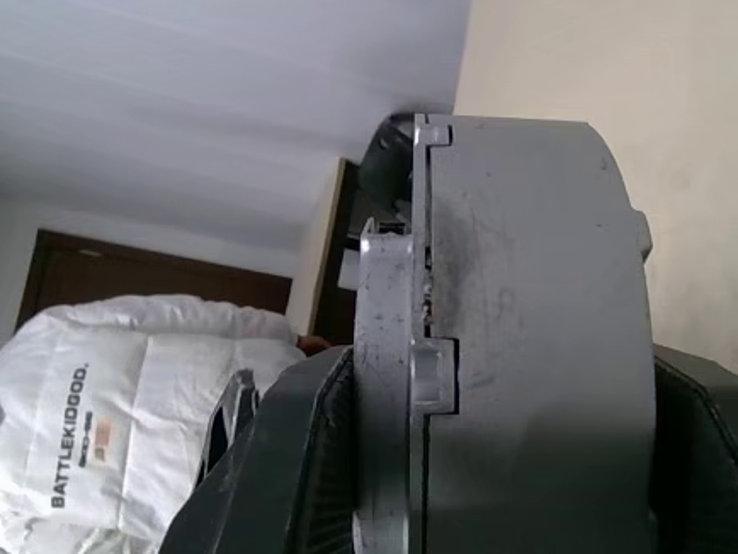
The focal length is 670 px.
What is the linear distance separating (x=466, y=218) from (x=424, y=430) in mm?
27

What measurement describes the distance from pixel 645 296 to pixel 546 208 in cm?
1.7

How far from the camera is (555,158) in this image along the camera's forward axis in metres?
0.088

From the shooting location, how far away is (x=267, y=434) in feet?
0.235

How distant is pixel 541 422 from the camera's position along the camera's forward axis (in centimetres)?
7.6

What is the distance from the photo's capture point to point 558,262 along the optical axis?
81 mm

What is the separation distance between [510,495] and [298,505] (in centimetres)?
2.6

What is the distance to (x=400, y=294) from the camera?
87 millimetres

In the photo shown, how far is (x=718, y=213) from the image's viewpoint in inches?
9.00

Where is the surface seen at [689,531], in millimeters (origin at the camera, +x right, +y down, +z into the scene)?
(35, 28, 71)

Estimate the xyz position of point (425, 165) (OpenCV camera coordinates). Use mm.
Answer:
(8, -15, 89)

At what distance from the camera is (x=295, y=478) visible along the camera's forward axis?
0.064 metres

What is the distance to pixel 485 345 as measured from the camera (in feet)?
0.257

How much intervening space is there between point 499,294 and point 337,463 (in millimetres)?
27

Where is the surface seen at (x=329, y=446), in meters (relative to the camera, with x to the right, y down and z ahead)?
(-0.004, 0.018, 0.072)

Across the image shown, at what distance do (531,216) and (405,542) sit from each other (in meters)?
0.043

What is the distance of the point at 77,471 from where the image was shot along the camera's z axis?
1.042 metres

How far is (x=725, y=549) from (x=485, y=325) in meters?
0.034
